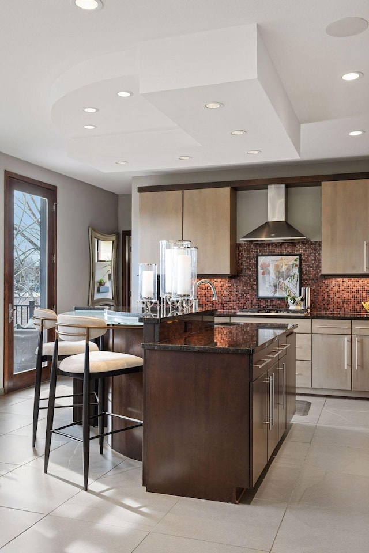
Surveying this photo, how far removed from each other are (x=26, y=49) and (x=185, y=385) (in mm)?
2344

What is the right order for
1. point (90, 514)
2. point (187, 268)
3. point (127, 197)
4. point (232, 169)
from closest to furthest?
point (90, 514) < point (187, 268) < point (232, 169) < point (127, 197)

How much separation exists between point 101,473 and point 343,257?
3863 millimetres

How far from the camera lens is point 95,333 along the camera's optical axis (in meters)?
3.26

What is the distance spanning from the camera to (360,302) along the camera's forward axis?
6.16 m

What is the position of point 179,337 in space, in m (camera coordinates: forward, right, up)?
(3.31, -0.03, -0.40)

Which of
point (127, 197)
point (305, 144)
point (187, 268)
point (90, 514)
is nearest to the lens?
point (90, 514)

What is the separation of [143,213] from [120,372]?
3.71 meters

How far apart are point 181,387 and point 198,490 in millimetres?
592

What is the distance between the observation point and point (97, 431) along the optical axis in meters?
4.18

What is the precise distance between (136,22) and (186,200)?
12.0 ft

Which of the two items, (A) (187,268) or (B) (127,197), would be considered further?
(B) (127,197)

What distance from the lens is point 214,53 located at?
9.87ft

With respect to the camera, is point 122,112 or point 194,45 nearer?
point 194,45

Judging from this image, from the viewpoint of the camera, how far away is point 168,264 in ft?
12.0

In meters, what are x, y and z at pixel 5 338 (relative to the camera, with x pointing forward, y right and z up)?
(5.84, -2.07, -0.72)

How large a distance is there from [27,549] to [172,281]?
1.88 metres

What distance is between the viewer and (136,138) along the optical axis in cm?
441

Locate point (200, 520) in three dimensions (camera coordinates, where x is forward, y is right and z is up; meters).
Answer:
(2.65, 0.08, -1.28)

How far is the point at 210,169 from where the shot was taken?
6605mm

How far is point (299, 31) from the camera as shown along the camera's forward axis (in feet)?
9.77

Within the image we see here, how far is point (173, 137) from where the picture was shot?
4.41 meters

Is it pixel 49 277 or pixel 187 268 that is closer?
pixel 187 268
